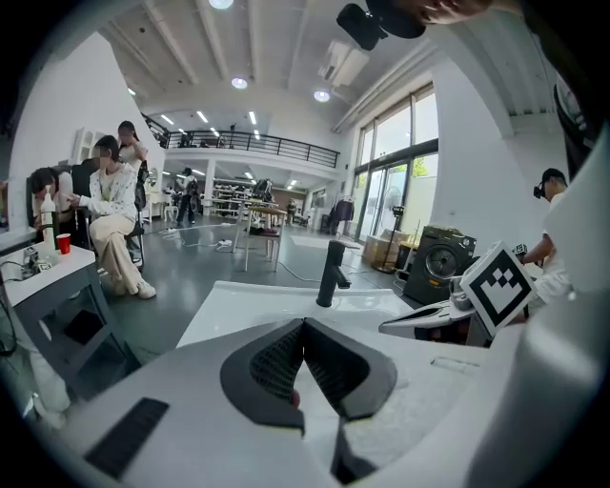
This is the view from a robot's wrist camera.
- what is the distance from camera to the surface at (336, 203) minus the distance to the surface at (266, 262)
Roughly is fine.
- About 2.9 m
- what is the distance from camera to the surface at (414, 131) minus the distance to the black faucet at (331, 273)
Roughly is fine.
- About 1.9 m
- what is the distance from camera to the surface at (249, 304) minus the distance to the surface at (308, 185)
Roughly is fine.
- About -5.8 m
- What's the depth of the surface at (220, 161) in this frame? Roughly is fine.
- About 4.5 m
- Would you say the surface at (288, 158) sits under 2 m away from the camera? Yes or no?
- No
